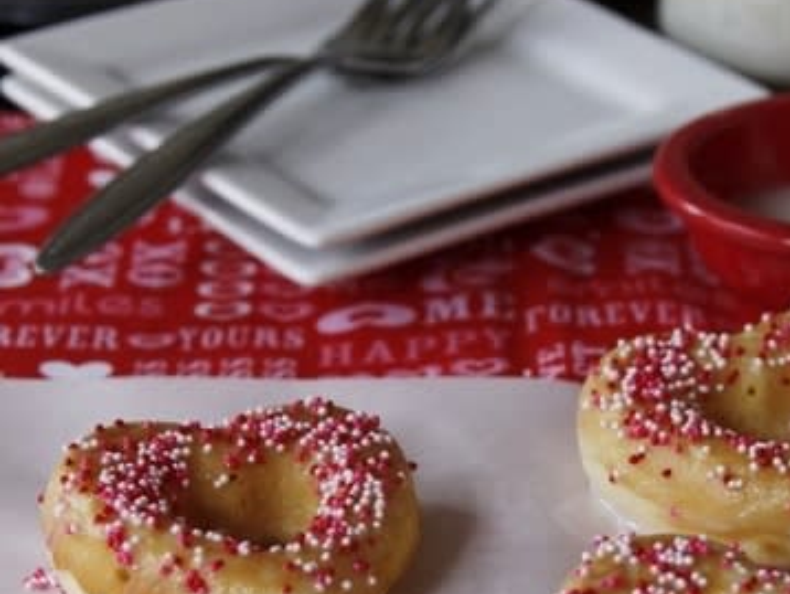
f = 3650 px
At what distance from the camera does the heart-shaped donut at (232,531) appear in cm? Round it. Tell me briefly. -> The heart-shaped donut at (232,531) appears at a camera distance of 78 centimetres.
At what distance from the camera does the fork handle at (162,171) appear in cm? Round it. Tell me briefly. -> The fork handle at (162,171) appears at a camera distance of 88 centimetres.
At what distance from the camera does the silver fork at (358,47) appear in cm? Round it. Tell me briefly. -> The silver fork at (358,47) appears at a camera distance of 96 centimetres.
